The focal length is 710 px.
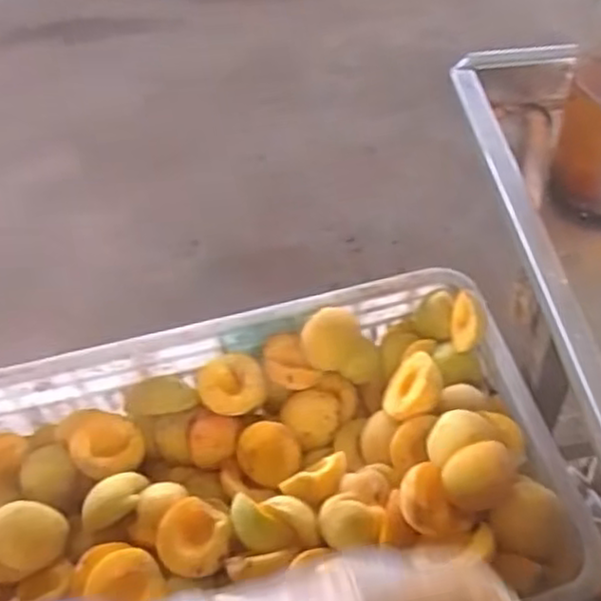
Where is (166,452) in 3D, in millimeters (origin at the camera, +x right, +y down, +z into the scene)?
(-122, 142, 677)

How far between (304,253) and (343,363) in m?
0.464

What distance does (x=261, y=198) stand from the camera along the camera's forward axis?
1.251m

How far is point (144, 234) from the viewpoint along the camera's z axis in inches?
47.01

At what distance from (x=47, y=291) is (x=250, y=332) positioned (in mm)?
558

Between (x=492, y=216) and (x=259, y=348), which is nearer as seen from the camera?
(x=259, y=348)

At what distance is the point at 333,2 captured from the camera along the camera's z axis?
5.210ft

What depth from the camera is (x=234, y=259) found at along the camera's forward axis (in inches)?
44.82

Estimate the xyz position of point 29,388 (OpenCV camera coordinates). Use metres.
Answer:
(-0.248, 0.084, 0.698)

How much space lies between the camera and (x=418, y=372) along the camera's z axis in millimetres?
614

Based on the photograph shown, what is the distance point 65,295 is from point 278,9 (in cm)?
85.3

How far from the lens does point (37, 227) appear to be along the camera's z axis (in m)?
1.247

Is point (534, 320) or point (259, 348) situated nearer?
point (534, 320)

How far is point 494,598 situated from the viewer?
25.1 cm

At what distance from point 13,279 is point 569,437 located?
2.909 ft

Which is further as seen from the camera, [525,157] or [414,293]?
[414,293]

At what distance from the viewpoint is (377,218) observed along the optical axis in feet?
3.838

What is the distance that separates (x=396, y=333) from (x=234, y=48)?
3.115 ft

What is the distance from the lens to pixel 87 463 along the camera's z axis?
0.656 metres

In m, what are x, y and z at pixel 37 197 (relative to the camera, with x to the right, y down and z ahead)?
(-0.435, -0.171, 1.277)

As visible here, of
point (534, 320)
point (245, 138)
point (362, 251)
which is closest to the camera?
point (534, 320)

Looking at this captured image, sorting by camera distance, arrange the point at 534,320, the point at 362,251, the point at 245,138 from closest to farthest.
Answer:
the point at 534,320
the point at 362,251
the point at 245,138

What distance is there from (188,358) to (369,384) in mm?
178
